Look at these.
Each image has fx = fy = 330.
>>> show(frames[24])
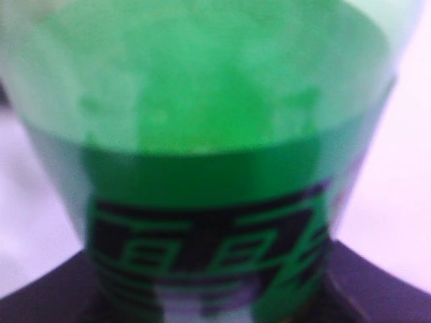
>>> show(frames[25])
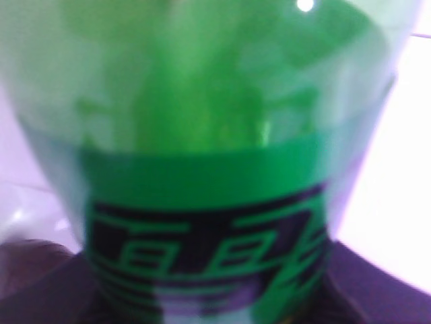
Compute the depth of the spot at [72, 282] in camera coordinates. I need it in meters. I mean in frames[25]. 0.069m
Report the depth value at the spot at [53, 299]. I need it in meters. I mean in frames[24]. 0.062m
